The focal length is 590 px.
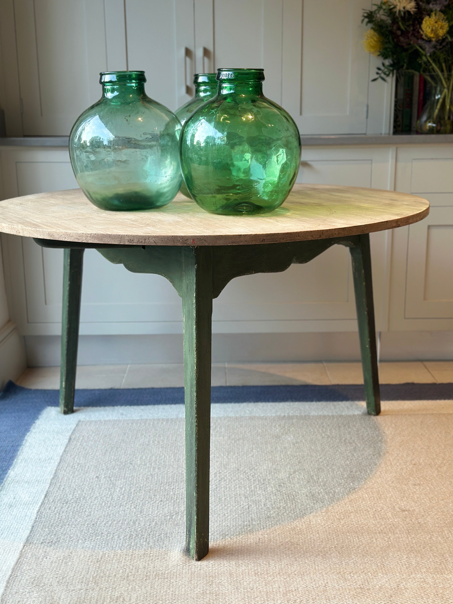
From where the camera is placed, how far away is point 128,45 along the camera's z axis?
87.4 inches

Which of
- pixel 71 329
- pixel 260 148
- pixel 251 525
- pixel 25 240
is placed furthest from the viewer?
pixel 25 240

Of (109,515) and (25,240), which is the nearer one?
(109,515)

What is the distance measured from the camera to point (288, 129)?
1105 mm

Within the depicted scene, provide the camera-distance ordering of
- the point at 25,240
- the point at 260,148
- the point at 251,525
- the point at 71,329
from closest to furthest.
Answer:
the point at 260,148, the point at 251,525, the point at 71,329, the point at 25,240

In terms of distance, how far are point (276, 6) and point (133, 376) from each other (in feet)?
4.90

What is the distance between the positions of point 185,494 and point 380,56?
1763 millimetres

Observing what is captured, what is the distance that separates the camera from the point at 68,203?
4.44 ft

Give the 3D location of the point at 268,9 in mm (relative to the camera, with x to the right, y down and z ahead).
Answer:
(156, -1098, 2203)

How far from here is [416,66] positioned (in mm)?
2262

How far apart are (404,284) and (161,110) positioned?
1.35 meters

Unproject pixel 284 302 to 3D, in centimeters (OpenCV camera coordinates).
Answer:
(22, 0, 225)

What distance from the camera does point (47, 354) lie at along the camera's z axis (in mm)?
2340

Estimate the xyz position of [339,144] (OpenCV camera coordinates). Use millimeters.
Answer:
(404, -565, 2104)

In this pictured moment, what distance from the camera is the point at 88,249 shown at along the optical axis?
1970 mm

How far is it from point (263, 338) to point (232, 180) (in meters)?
1.35

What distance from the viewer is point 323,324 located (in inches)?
89.3

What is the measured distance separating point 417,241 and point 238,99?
1.29 meters

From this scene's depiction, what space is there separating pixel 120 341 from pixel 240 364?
49cm

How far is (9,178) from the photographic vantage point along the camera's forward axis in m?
2.12

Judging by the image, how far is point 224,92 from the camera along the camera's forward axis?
1124 millimetres

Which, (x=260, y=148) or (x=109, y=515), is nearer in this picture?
(x=260, y=148)

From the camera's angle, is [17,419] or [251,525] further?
[17,419]
